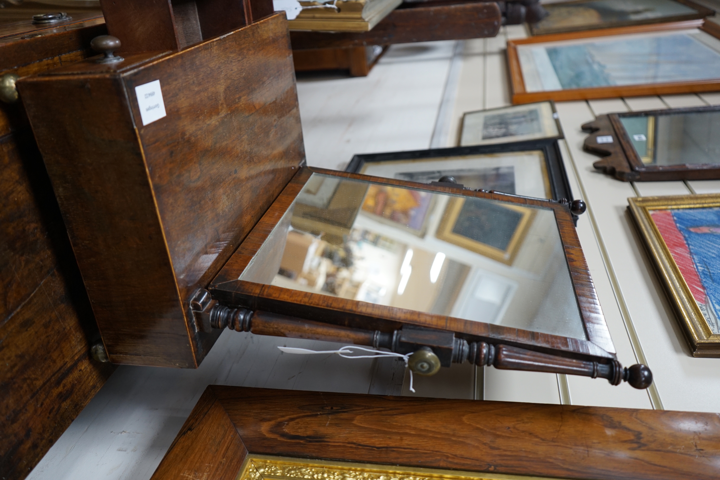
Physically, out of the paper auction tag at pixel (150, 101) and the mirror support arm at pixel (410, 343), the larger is the mirror support arm.
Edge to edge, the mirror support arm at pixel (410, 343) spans 39 mm.
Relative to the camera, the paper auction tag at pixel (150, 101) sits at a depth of 588 mm.
